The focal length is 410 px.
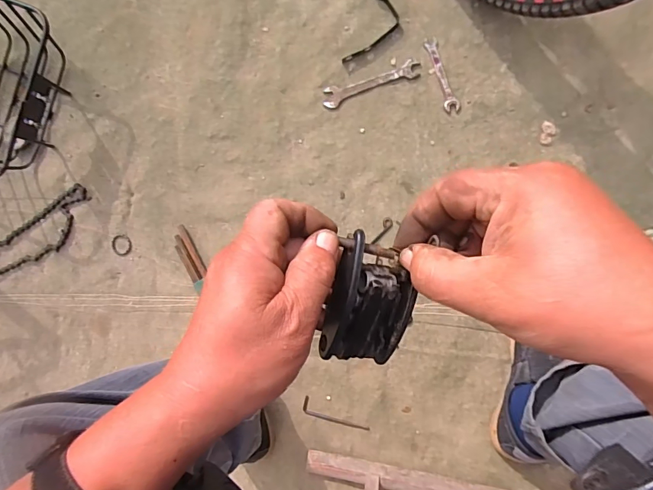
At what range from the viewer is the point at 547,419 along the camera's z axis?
1.622 ft

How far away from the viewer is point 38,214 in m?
0.673

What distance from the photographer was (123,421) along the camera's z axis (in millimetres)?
196

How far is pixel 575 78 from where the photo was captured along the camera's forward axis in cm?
67.3

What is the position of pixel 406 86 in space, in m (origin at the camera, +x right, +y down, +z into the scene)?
(0.118, -0.242, 0.678)

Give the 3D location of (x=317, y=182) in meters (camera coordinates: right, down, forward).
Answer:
(-0.019, -0.099, 0.683)

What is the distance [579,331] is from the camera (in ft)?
0.571

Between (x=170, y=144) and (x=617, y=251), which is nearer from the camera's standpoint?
(x=617, y=251)

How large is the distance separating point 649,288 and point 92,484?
252 mm

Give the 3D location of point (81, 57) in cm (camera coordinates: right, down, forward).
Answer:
(-40.8, -31.0, 67.0)

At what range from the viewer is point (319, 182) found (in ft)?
2.239

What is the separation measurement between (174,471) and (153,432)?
2.6 cm

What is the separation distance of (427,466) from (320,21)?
0.726 m

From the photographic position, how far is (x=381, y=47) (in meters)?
0.680

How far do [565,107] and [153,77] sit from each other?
0.637 metres

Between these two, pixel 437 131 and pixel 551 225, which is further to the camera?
pixel 437 131

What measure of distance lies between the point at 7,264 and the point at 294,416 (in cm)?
57.9

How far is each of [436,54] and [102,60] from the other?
0.537m

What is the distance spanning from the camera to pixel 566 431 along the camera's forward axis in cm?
47.8

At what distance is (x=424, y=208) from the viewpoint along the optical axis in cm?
23.3

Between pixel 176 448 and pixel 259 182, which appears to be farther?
pixel 259 182
